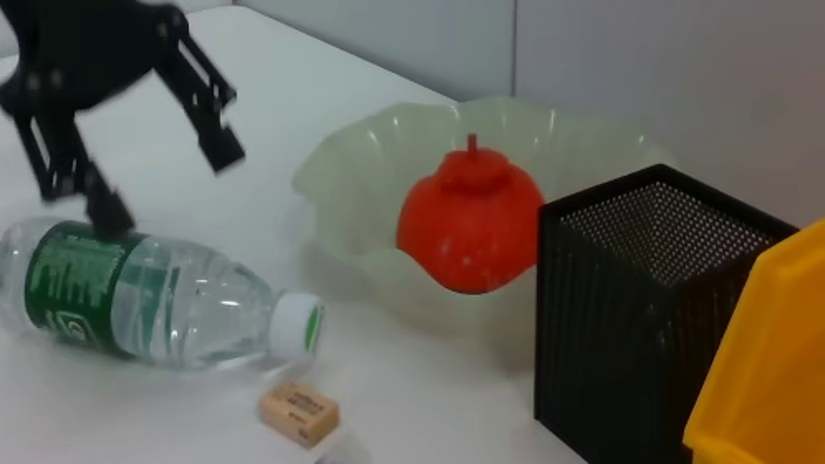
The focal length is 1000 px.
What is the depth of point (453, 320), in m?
0.531
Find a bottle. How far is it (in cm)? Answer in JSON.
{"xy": [154, 297], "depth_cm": 48.8}
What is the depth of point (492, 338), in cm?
51.6
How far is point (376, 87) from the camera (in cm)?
83.9
